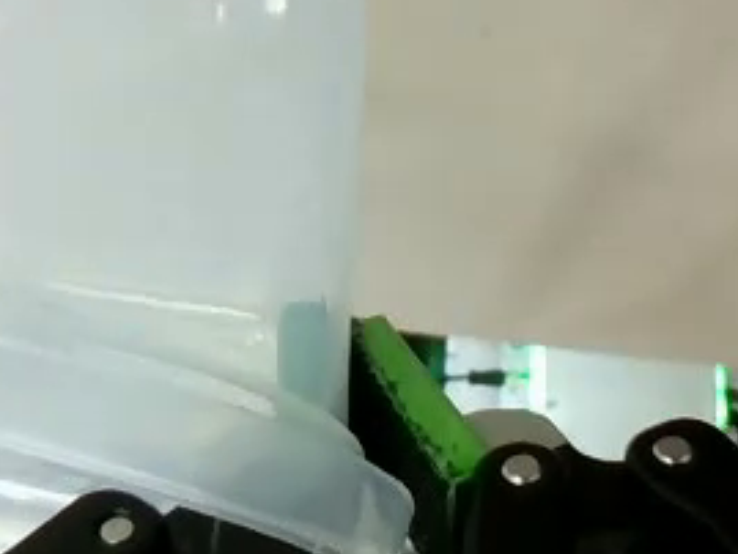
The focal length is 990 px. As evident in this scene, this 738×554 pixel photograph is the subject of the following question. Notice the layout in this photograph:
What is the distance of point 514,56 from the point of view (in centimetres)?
39.0

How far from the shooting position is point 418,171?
0.446 m

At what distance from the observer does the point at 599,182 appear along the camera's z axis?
44.3 cm

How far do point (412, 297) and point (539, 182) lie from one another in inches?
4.24

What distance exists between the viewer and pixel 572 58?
0.388 metres

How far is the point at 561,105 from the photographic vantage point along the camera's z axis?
16.04 inches

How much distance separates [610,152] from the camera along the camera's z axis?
0.428 m

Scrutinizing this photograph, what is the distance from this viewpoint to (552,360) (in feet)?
2.147

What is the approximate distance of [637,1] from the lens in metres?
0.362

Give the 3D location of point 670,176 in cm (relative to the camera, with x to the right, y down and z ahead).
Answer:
(13.7, -4.3, 43.7)

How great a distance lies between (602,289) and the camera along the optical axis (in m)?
0.505

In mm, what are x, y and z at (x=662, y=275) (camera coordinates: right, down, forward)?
(149, 2, 493)

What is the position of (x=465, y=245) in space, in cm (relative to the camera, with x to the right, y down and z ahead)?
(4.7, -1.5, 48.6)
